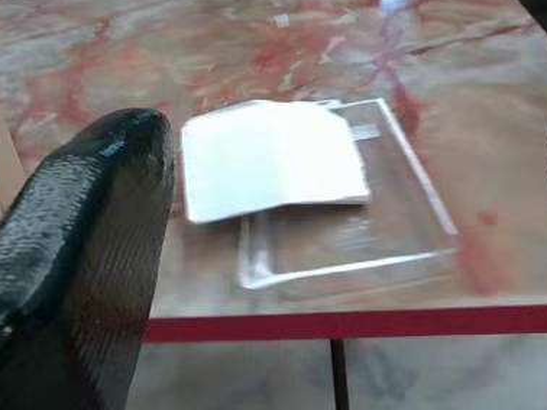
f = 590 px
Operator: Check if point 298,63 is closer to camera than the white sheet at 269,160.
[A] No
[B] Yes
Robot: [A]
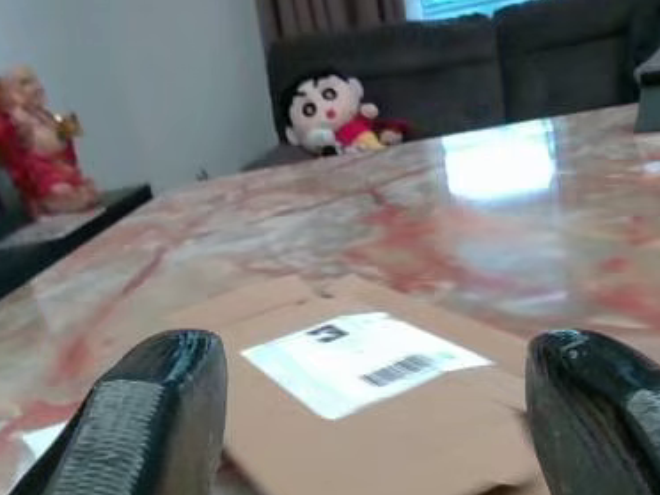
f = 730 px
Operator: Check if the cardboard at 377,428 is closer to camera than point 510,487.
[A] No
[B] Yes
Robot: [A]
